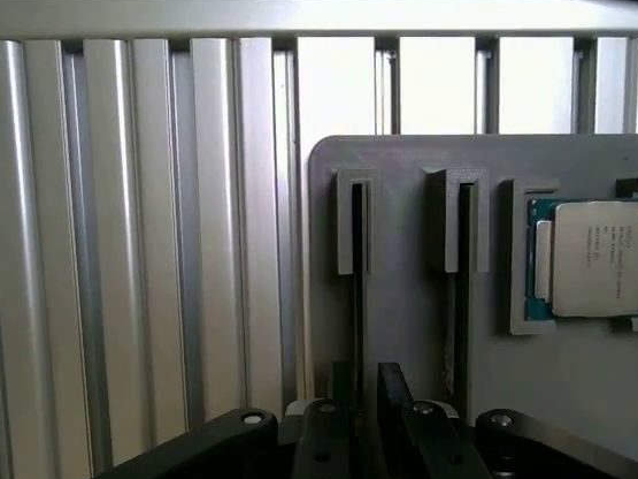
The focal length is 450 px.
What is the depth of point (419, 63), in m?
0.178
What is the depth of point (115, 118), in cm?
17.5
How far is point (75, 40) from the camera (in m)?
0.173
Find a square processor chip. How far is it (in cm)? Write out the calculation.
Location: (596, 251)
Edge pixels: (596, 201), (597, 317)
Size in the image = sqrt((597 - 596)^2 + (317 - 201)^2) = 116 px
Actual size ≈ 4.3 cm
Distance from the camera = focal length * actual size / size in the image = 450 * 4.3 / 116 = 16.7 cm
